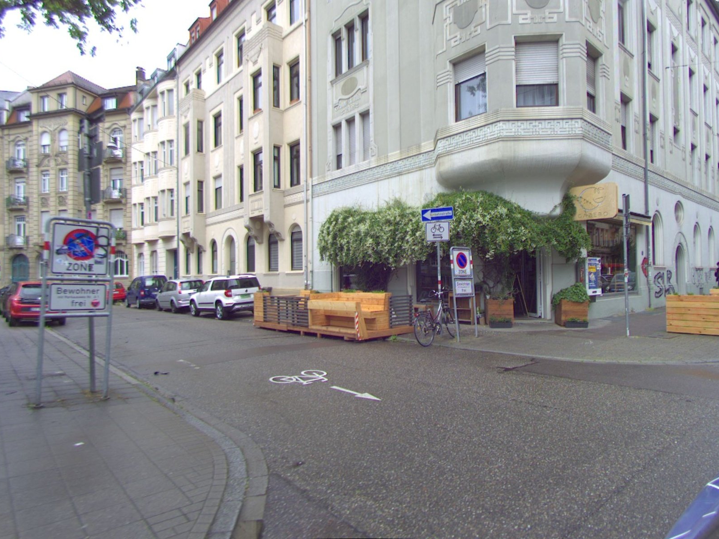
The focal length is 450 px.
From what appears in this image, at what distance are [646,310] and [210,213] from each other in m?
22.9

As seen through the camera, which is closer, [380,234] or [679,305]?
[679,305]

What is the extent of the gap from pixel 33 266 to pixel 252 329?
41632 millimetres

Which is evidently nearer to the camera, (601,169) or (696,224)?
(601,169)

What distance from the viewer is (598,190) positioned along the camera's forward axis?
11.4m

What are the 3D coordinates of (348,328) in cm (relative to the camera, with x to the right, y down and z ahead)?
(-28, 146, 1145)

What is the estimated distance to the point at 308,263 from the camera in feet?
62.9

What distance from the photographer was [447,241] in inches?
470

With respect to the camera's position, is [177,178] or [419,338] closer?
[419,338]

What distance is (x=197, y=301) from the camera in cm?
1900

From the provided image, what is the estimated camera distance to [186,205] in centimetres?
2882

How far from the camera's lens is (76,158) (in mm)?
41412

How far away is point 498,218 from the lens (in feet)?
36.9

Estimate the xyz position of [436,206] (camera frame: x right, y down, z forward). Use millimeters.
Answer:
(1812, -1434, 10534)

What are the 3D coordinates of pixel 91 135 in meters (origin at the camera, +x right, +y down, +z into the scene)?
(-3.52, -1.69, 5.86)

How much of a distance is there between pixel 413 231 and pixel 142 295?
18.2m

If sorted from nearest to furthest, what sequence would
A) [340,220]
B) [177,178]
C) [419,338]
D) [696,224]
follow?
[419,338] < [340,220] < [696,224] < [177,178]

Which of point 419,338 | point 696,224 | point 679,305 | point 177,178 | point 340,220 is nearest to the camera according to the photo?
point 419,338

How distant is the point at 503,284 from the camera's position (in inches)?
488

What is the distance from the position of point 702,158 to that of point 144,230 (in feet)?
121

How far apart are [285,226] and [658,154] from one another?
1603 centimetres

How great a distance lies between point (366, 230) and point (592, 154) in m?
6.61

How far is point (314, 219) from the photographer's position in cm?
1887
